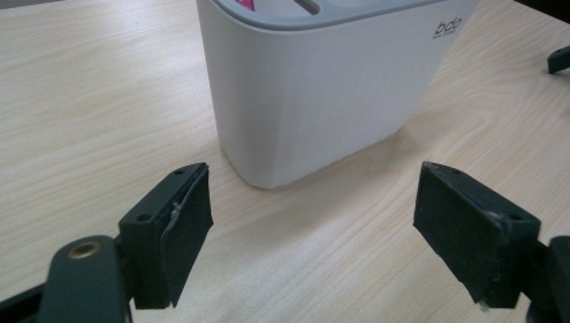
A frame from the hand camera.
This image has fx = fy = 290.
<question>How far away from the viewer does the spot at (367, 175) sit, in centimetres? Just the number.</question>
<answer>20.8</answer>
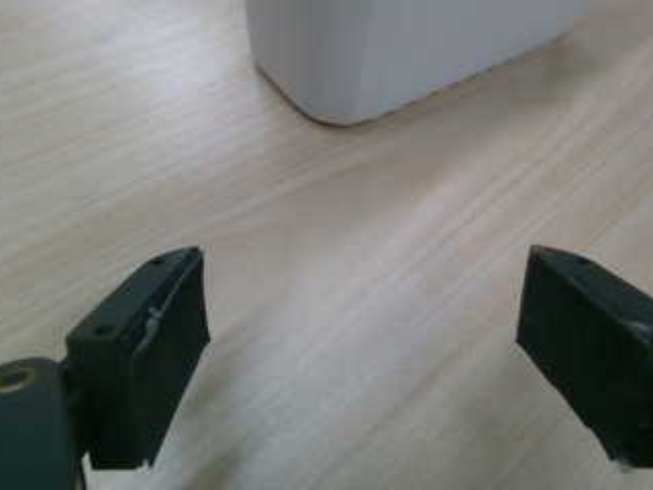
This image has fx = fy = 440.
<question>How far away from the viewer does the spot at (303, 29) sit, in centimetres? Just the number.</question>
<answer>13.7</answer>
